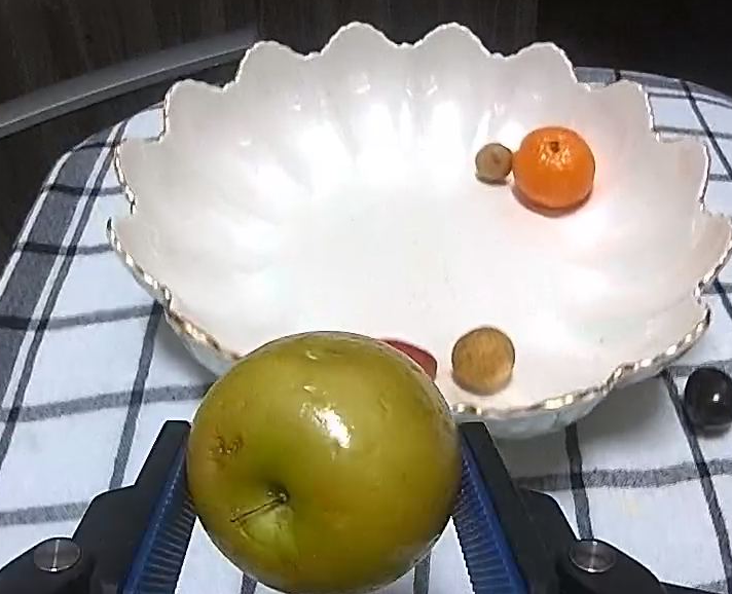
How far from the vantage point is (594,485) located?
0.234 metres

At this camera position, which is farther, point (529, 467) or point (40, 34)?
point (40, 34)

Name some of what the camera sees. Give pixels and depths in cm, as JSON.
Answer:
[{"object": "green apple", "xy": [323, 463], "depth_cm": 9.0}]

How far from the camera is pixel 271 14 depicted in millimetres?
675

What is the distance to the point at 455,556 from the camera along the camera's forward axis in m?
0.216

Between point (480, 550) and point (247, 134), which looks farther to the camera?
point (247, 134)

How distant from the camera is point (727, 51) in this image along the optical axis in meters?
0.577

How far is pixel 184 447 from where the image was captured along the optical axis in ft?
0.342

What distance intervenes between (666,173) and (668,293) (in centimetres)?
7.8

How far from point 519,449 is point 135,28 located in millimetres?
584

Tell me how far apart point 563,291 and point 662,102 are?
0.246 metres

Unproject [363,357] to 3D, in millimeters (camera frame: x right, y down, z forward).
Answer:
(0, 10, 102)

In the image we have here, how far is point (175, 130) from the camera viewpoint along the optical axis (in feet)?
1.022

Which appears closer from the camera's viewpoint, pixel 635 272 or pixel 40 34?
pixel 635 272

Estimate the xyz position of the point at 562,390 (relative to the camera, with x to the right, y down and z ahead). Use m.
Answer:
(0.080, 0.038, 0.247)

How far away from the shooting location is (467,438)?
0.112 meters

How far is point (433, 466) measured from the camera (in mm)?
97

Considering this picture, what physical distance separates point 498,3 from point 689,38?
304mm
